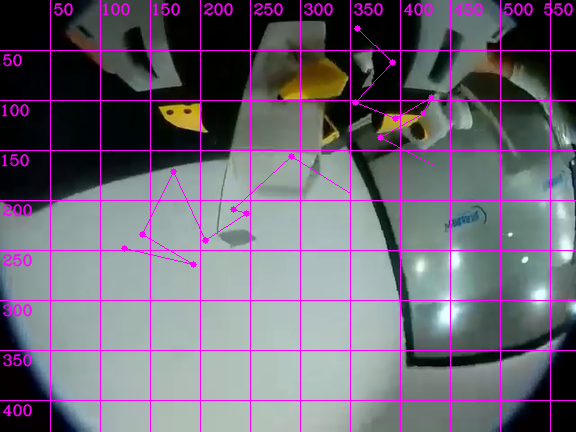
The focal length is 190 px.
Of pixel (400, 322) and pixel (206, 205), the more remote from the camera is pixel (400, 322).
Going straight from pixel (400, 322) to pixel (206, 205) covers 1.188 meters.
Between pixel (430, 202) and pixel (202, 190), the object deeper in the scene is pixel (430, 202).
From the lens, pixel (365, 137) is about 0.900 meters away.
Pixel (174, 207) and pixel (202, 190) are 0.089 meters apart.
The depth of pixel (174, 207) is 0.391 meters.
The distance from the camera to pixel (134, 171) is 0.326 meters.
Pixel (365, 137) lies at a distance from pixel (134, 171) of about 1.014 meters.
